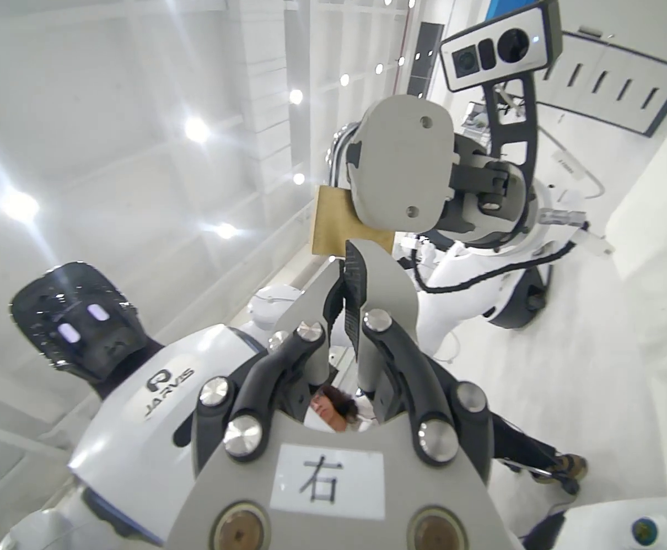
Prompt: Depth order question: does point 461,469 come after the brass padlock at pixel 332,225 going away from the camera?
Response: no

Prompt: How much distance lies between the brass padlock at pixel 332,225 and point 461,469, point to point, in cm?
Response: 10.5cm

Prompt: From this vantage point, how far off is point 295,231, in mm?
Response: 5512mm

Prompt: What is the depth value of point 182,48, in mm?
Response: 2459mm

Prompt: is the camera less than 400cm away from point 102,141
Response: yes

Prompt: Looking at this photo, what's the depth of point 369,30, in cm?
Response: 466.0cm

